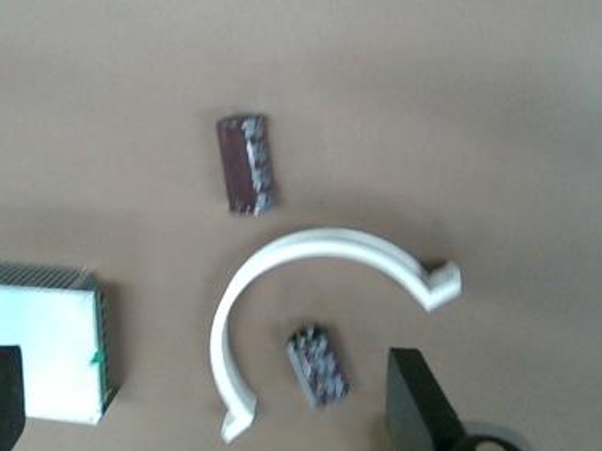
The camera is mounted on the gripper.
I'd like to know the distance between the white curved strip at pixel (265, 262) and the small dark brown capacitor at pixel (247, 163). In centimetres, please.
6.9 centimetres

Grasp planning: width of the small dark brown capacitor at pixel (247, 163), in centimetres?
3.1 centimetres

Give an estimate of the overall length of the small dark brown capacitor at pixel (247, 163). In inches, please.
2.5 inches

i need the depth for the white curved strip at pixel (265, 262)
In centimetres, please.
40.7 centimetres

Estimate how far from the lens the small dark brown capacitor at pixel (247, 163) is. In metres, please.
0.390 metres

